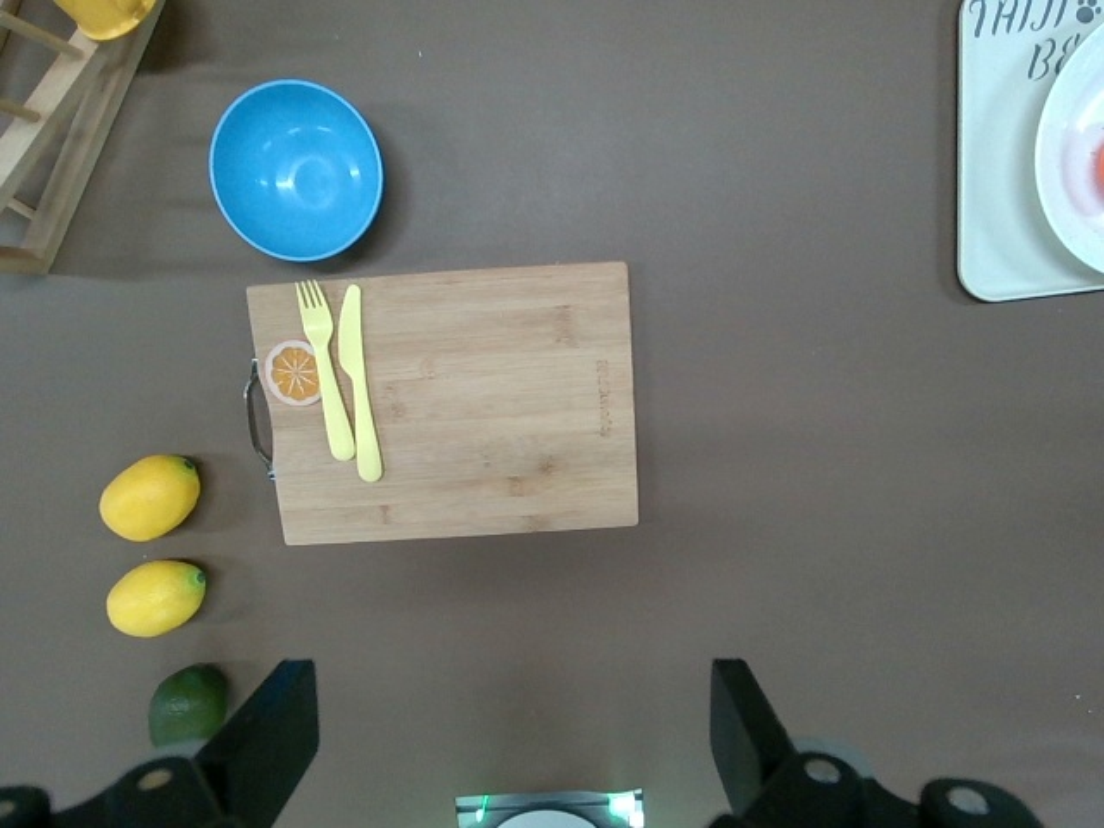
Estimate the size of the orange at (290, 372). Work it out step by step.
Actual span: about 5.4 cm
Edge pixels: (287, 342), (294, 404)
Span in the image = sqrt((294 - 287)^2 + (404 - 342)^2) = 62 px
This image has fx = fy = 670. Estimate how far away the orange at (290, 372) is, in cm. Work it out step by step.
Distance from the camera = focal length * actual span / span in the image = 670 * 5.4 / 62 = 58.4 cm
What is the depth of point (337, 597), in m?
0.64
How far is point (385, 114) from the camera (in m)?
0.55
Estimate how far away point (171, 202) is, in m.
0.56
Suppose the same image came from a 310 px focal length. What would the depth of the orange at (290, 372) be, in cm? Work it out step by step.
Distance from the camera = focal length * actual span / span in the image = 310 * 5.4 / 62 = 27.0 cm
